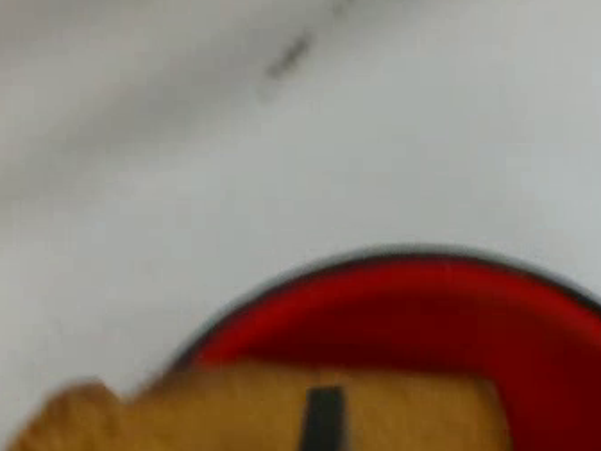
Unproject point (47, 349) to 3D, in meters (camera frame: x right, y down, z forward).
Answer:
(-0.075, 0.037, 0.330)

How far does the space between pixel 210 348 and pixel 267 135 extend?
0.338ft

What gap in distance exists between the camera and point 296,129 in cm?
34.9

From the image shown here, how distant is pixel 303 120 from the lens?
350 mm

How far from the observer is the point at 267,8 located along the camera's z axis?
1.190ft

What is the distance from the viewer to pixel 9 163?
1.141 ft

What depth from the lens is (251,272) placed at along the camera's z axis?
0.335 meters

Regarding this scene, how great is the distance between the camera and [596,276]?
333mm

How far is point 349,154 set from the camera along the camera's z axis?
34.6 cm

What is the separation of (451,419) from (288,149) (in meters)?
0.114

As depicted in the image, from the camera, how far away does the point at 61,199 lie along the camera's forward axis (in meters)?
0.344

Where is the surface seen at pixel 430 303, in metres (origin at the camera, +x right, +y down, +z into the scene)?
(0.032, 0.019, 0.269)

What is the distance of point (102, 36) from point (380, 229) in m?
0.110

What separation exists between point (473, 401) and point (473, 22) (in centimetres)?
14.0

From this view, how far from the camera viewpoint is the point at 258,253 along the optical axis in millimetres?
337

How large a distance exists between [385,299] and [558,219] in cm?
9.4

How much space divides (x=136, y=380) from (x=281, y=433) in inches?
3.99

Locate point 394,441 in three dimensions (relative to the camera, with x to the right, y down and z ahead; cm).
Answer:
(2.3, 5.3, 26.0)
